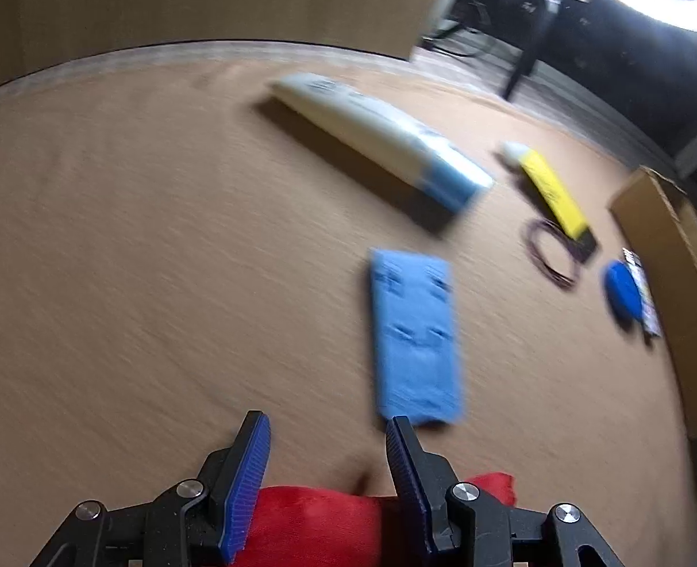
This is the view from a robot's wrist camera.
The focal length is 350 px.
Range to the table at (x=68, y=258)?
~125 mm
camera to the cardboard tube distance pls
I can't see the cardboard tube here.
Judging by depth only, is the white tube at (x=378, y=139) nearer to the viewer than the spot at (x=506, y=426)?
no
